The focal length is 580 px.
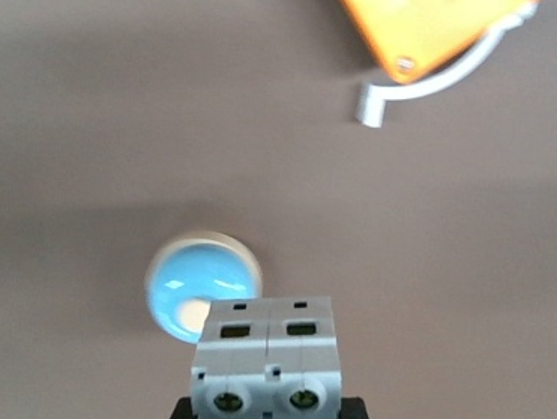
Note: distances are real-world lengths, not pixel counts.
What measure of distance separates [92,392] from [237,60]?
0.232 m

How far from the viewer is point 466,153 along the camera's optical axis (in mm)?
321

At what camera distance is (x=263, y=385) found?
0.448 feet

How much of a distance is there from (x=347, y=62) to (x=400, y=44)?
2.49 inches

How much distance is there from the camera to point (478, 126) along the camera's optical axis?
1.037 ft

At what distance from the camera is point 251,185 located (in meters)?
0.329

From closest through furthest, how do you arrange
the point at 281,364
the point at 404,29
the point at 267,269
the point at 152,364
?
1. the point at 281,364
2. the point at 404,29
3. the point at 267,269
4. the point at 152,364

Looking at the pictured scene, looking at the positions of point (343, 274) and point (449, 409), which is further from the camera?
point (449, 409)

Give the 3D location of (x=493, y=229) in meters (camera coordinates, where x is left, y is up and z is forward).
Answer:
(-0.127, -0.012, 0.337)

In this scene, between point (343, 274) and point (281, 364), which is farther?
point (343, 274)

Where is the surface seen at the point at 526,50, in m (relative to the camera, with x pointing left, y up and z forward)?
(-0.131, 0.084, 0.301)

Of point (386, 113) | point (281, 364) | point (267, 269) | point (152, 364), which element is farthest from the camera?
point (152, 364)

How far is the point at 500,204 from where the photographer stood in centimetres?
33.1

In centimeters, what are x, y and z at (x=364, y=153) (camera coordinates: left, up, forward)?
(-4.8, 3.1, 32.2)

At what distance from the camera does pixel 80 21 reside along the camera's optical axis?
0.300 metres

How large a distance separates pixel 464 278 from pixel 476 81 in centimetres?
11.8

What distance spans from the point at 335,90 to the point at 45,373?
252mm

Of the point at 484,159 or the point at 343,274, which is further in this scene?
the point at 343,274

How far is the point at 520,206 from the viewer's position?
332mm

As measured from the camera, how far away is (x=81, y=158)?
1.067 feet

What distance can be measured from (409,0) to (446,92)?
0.276ft

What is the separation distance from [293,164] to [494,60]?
121 mm

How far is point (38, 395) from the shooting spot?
38.0 cm
